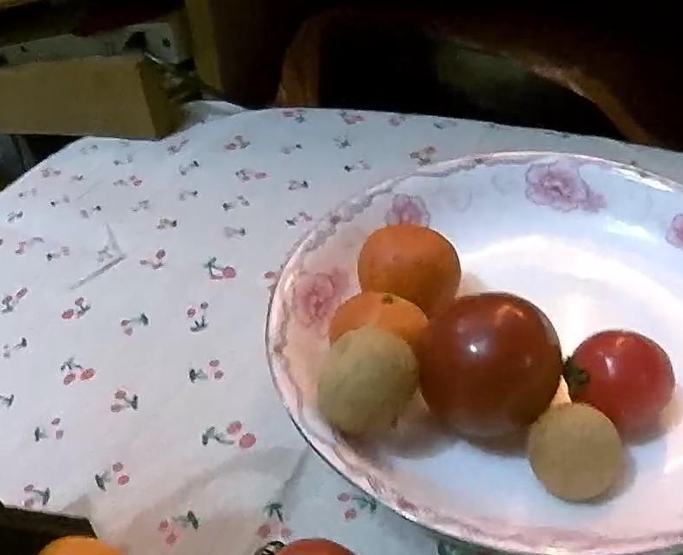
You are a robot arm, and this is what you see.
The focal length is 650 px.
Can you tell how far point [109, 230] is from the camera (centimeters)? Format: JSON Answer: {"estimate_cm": 32.1}
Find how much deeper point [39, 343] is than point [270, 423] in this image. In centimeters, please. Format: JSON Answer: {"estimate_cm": 5.1}
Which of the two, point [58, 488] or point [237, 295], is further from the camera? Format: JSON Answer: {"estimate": "point [237, 295]"}
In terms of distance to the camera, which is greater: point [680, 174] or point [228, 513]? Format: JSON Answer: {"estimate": "point [680, 174]"}
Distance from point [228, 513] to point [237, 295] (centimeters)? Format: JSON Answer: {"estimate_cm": 10.3}
